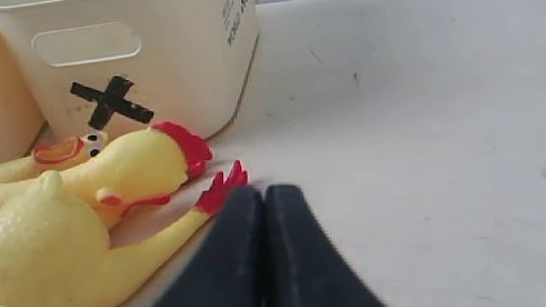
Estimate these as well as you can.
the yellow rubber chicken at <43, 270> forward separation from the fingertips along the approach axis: 184mm
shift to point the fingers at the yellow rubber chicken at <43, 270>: Left by 116mm, then down by 153mm
